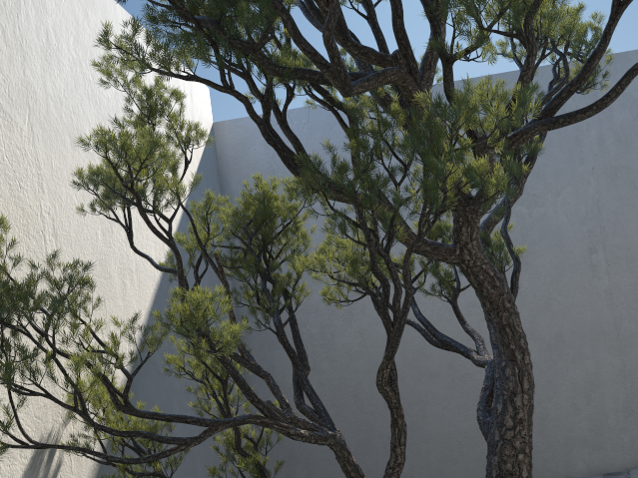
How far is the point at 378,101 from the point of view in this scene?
318cm

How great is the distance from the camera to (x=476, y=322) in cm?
592

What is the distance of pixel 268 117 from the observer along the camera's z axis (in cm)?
275

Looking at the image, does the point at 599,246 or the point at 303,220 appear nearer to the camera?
the point at 303,220

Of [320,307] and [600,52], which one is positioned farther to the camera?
[320,307]

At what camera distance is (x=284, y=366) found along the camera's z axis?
6.11m

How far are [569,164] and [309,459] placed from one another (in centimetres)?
267

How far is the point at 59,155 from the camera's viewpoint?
379cm

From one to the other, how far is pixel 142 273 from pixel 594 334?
9.95ft

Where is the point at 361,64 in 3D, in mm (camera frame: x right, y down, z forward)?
(154, -619, 3222)

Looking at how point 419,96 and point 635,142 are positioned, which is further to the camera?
point 635,142

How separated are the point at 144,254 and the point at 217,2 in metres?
1.13

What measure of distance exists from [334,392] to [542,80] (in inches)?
99.7

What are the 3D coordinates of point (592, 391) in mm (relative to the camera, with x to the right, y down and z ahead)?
(1806, 1006, 5744)

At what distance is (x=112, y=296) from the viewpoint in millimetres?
4092

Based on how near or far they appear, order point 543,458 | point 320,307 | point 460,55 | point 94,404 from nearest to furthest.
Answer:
point 460,55 → point 94,404 → point 543,458 → point 320,307

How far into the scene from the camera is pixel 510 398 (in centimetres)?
296

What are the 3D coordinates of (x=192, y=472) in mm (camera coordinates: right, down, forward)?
(-699, 1284, 4773)

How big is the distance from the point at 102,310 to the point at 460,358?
2.79 meters

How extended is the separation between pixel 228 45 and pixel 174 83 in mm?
3161

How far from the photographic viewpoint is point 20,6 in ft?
12.0

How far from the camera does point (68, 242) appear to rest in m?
3.73

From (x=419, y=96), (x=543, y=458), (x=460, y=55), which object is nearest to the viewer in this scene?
(x=419, y=96)
